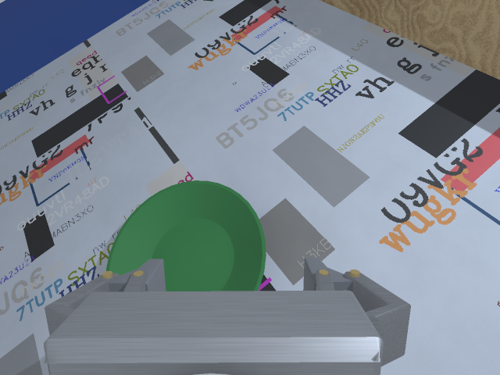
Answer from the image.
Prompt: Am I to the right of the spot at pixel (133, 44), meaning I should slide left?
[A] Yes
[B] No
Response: A

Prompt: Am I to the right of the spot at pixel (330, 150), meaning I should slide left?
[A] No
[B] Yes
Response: A

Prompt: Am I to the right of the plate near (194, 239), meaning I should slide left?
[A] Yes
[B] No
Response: A

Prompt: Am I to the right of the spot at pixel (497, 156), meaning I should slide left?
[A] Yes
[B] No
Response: B

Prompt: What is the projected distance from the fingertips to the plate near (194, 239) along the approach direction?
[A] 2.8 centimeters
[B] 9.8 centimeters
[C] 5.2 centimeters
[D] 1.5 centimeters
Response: B

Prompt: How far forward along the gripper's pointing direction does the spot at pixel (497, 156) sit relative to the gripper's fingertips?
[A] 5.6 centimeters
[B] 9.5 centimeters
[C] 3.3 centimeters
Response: B

